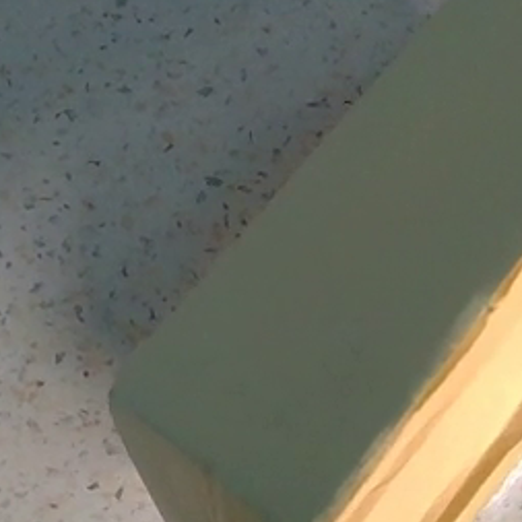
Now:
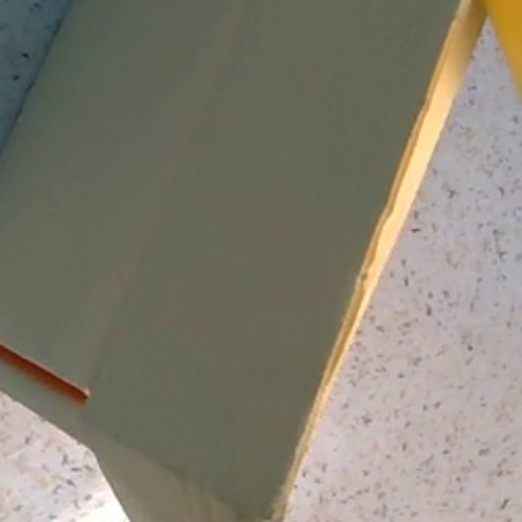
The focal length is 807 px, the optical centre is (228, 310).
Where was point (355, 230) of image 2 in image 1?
moved
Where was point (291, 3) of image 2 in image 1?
out of view
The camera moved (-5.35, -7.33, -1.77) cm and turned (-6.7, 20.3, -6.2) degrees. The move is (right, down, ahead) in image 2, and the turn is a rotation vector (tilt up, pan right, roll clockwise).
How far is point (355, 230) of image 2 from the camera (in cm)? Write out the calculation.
Same point in image 1: it moved, so can't triangulate
Estimated depth ≈ 9.2 cm
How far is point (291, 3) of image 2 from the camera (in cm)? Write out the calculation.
Same point in image 1: out of view, so can't triangulate
Estimated depth ≈ 12.3 cm
